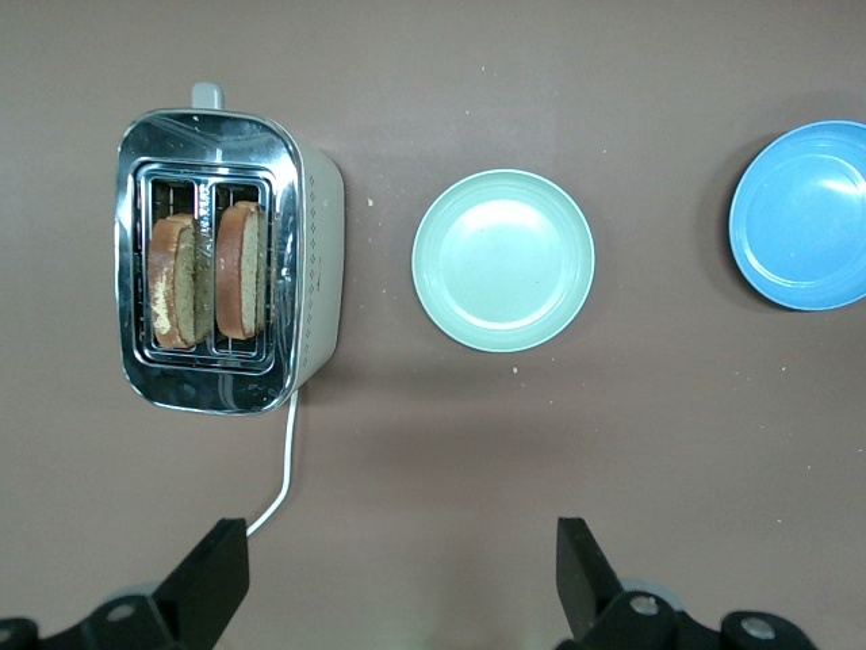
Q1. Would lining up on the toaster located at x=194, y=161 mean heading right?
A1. nope

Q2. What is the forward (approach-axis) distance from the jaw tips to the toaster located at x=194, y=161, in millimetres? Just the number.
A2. 260

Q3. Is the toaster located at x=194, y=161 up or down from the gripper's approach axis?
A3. up

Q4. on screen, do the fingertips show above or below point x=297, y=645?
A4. above

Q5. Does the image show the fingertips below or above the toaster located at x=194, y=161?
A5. below

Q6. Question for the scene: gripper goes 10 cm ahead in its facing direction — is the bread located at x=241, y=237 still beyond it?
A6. yep

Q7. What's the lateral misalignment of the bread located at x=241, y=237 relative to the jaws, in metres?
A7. 0.132 left

